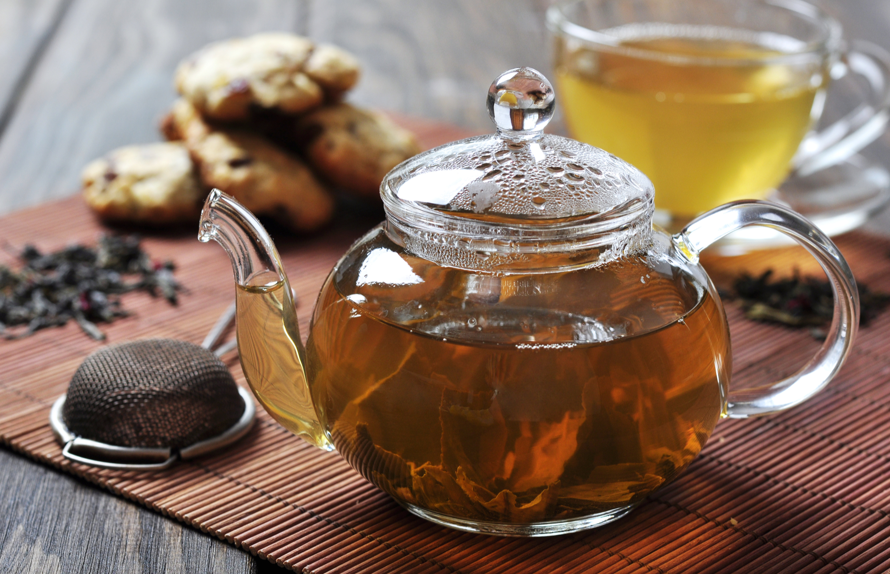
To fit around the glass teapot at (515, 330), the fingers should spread 16 centimeters.
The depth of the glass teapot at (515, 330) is 36 centimeters.
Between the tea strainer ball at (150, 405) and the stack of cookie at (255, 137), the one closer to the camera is the tea strainer ball.
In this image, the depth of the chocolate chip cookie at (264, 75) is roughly 60 centimeters.
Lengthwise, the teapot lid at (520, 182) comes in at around 7 centimeters.
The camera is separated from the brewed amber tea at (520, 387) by 36 centimeters.
